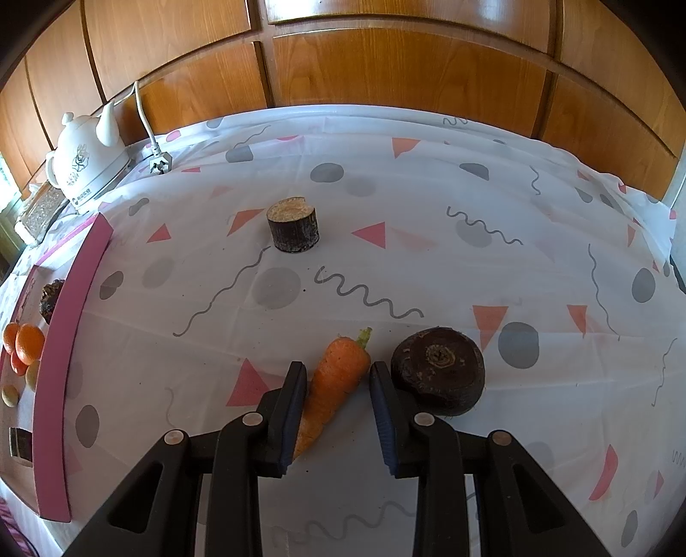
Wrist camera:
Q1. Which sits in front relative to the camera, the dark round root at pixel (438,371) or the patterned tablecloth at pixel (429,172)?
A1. The dark round root.

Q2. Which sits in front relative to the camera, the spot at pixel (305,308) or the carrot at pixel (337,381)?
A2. The carrot at pixel (337,381).

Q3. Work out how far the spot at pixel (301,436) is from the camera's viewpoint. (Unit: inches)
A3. Roughly 4.1 in.

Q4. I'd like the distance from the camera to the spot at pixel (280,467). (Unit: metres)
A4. Roughly 0.064 m.

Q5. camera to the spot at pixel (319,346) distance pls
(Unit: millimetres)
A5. Roughly 133 mm.

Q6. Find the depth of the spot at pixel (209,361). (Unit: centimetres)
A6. Roughly 12.9 cm.

